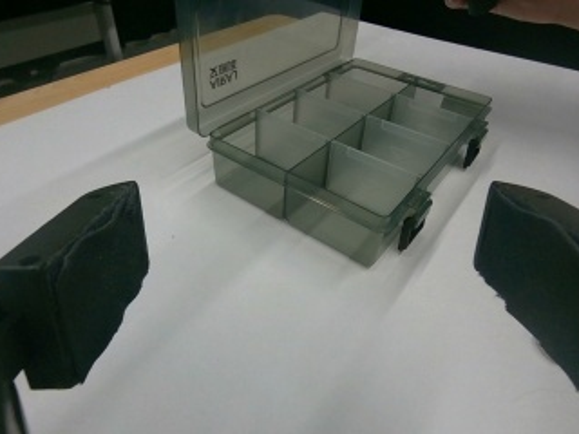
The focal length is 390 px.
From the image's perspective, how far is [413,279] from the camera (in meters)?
0.227

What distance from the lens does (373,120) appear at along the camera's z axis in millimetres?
285

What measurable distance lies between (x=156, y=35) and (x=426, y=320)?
2.529 m

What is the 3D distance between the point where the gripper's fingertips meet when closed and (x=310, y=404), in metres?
0.107

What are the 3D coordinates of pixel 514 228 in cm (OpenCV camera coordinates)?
(4.8, 0.3, 8.4)

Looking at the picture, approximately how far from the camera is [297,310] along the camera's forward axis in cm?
20.7

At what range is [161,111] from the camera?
36.5 cm

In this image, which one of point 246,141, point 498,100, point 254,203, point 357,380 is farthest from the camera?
point 498,100

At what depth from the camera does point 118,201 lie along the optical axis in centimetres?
8.4

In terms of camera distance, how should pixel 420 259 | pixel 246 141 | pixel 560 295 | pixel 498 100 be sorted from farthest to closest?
pixel 498 100 → pixel 246 141 → pixel 420 259 → pixel 560 295

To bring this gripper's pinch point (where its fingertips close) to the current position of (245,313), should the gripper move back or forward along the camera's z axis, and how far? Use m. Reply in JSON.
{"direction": "forward", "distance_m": 0.097}

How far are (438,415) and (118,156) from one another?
10.85 inches

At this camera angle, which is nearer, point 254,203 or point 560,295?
point 560,295

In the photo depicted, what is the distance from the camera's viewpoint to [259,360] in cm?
18.5

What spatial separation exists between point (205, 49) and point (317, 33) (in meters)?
0.126

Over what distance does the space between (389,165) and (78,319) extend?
0.673ft

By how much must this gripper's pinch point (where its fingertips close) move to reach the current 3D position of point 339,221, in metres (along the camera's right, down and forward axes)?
(0.025, 0.007, 0.118)

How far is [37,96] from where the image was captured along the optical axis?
0.411m

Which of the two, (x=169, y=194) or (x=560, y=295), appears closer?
(x=560, y=295)

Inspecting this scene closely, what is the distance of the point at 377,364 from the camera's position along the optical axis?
187 mm

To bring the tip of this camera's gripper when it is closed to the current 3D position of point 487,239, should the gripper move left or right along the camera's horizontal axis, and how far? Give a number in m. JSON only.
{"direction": "right", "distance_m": 0.043}

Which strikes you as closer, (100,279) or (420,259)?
(100,279)

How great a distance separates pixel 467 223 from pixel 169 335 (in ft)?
0.665

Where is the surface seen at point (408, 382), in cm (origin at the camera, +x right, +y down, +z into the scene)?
(5.4, 7.6, 18.1)

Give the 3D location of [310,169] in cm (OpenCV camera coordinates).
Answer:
(1.3, -3.0, 25.1)

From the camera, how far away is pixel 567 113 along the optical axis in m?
0.409

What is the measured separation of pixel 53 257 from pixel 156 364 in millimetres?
134
